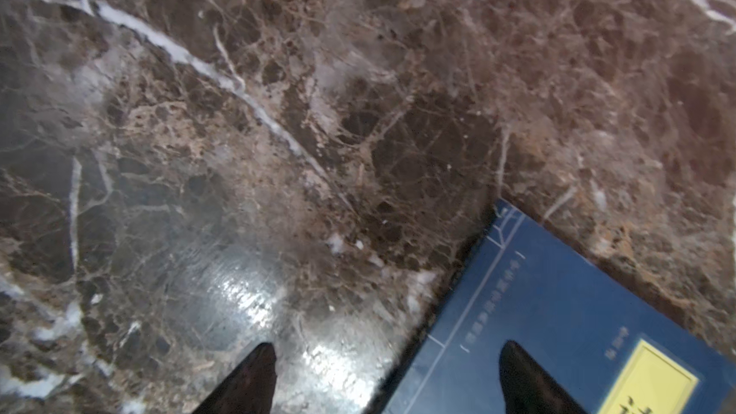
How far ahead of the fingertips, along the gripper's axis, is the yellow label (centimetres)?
1.5 cm
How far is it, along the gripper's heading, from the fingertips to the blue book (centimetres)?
2.0 cm
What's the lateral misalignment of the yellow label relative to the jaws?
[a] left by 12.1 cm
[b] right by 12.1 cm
[b]
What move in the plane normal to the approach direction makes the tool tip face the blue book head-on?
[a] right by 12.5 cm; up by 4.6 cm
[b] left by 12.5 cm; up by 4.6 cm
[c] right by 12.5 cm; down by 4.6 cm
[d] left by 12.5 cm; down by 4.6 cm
[c]
